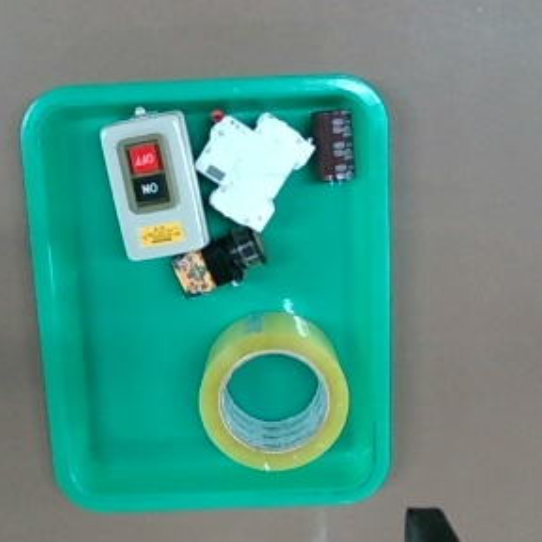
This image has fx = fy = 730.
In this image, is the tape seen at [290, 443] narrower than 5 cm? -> No.
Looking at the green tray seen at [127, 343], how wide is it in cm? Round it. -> 26 cm.
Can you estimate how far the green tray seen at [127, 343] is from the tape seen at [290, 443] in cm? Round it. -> 15 cm.
